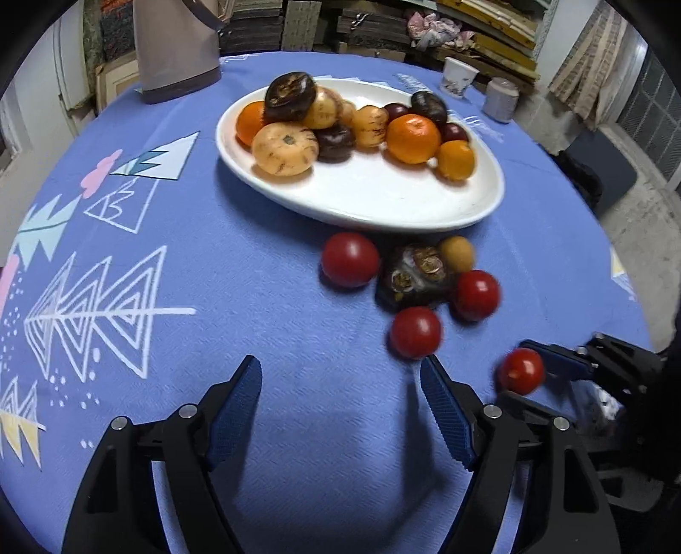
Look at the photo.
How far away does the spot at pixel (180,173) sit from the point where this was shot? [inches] 7.2
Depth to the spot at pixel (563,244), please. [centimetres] 21.6
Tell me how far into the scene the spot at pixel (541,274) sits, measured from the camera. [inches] 7.3
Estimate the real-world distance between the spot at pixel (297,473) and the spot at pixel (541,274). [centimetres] 24.0
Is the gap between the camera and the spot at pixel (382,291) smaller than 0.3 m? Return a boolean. true
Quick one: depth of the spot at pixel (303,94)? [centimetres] 14.0
